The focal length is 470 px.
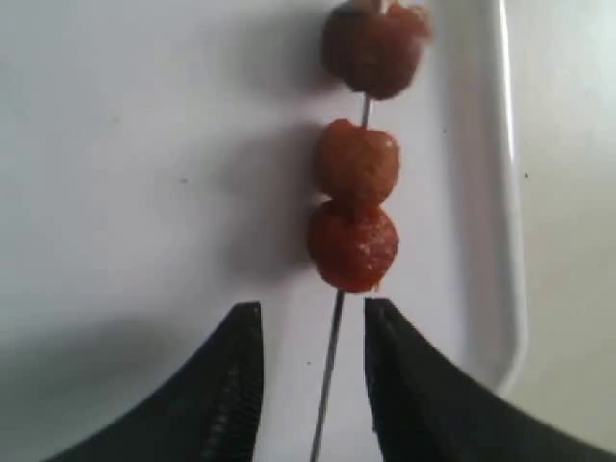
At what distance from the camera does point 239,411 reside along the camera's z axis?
0.102 meters

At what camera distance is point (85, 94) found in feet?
0.357

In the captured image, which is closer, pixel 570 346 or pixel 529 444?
pixel 529 444

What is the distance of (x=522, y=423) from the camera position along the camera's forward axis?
66mm

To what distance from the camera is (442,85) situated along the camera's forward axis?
0.148 metres

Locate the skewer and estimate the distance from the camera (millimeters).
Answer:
[330, 362], 155 millimeters

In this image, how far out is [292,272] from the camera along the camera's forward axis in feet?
0.463

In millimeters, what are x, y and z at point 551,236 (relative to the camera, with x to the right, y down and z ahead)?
(96, 10, 187)

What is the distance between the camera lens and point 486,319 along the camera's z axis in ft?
0.585

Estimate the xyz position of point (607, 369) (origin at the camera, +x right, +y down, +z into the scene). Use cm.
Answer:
(14.1, 7.4, 22.3)

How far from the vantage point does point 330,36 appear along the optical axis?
123 mm

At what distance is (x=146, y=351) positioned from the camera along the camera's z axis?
0.422 feet

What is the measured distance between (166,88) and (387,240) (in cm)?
6.9

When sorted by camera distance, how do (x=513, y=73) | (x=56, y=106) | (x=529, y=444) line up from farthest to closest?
(x=513, y=73), (x=56, y=106), (x=529, y=444)

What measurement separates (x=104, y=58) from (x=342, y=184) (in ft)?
0.208

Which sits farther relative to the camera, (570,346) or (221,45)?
(570,346)

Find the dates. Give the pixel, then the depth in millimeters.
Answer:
[355, 163], 120 millimeters

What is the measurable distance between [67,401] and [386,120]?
0.381ft

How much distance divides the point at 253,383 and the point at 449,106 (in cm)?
10.1
